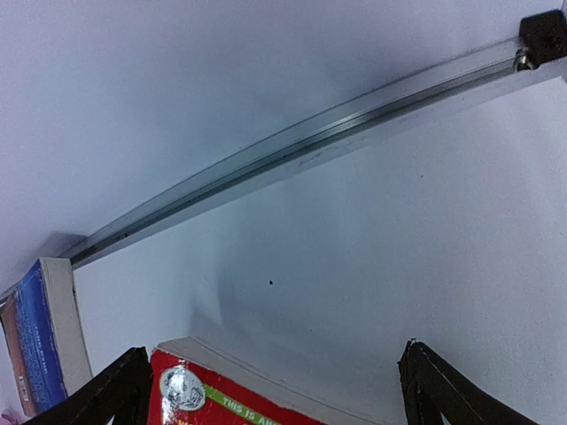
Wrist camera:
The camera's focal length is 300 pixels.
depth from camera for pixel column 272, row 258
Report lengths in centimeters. 14 cm
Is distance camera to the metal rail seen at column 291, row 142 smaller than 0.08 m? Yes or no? no
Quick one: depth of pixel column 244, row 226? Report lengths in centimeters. 15 cm
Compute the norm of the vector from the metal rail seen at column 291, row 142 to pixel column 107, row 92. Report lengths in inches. 4 in
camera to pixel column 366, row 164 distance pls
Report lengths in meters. 0.13 m
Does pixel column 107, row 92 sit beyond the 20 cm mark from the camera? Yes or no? no
